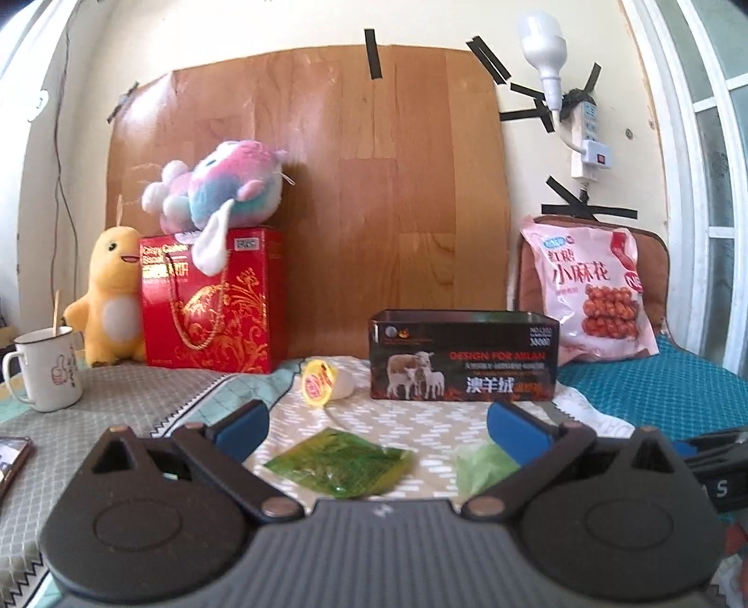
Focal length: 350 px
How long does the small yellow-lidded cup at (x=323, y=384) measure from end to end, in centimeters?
Looks like 5.8 cm.
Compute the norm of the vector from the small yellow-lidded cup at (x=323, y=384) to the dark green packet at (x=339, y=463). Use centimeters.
It's about 12.3 cm.
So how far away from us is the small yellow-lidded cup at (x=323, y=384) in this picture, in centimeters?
Looks like 33.6 cm.
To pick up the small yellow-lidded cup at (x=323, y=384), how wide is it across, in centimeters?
roughly 4.0 cm
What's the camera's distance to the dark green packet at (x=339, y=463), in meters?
It's roughly 0.221 m from the lens.
